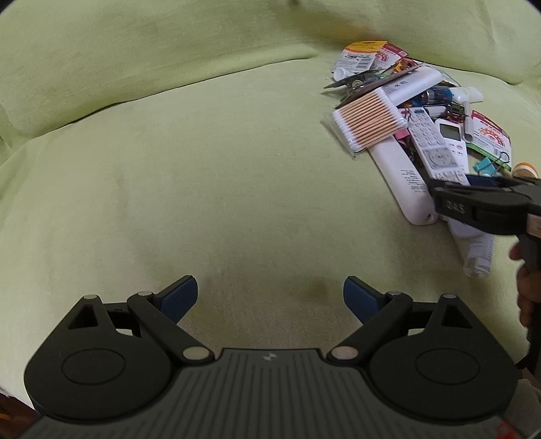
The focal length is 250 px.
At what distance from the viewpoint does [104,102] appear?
40.4 centimetres

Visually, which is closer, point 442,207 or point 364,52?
point 442,207

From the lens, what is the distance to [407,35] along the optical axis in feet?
1.293

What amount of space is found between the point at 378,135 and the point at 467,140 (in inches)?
5.96

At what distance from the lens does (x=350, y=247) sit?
228 millimetres

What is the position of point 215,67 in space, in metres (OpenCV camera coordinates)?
(-0.116, -0.312, 0.419)

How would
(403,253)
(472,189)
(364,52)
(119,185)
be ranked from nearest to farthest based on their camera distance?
(472,189) < (403,253) < (119,185) < (364,52)

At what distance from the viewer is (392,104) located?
0.866 feet

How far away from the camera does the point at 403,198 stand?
24.2 centimetres

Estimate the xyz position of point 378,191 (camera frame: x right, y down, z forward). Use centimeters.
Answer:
(11.0, -3.8, 25.7)

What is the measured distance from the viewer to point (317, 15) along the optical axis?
0.372 m

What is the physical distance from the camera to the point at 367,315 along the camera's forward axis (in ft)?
0.362

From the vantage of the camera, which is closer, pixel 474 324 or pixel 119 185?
pixel 474 324

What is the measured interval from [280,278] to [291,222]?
57 mm

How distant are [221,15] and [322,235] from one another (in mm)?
436

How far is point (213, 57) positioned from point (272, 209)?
36.5cm

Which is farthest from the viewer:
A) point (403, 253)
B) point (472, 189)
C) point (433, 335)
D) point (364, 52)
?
point (364, 52)

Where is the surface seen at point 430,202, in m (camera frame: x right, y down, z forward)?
(0.159, -0.026, 0.229)

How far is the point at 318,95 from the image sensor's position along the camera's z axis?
359mm

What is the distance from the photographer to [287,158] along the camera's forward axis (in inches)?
11.36

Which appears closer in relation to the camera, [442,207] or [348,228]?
[442,207]

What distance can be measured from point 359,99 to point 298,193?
0.152m

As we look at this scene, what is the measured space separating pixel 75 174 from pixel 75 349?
39.5cm
